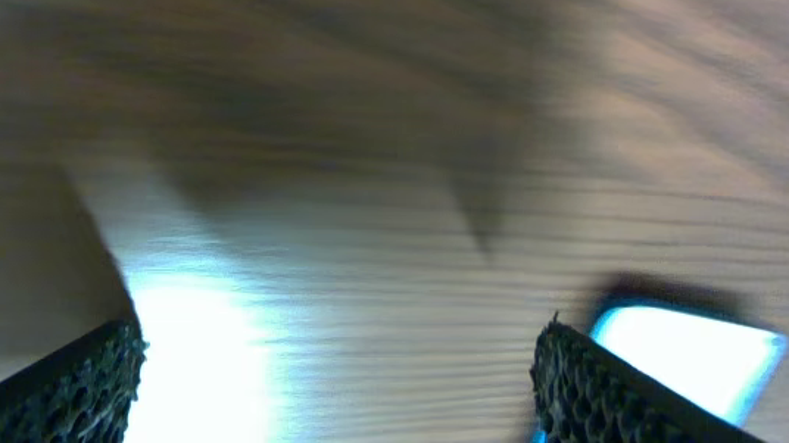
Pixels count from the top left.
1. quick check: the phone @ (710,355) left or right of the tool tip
Right for the phone @ (710,355).
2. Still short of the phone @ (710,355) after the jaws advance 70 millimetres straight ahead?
No
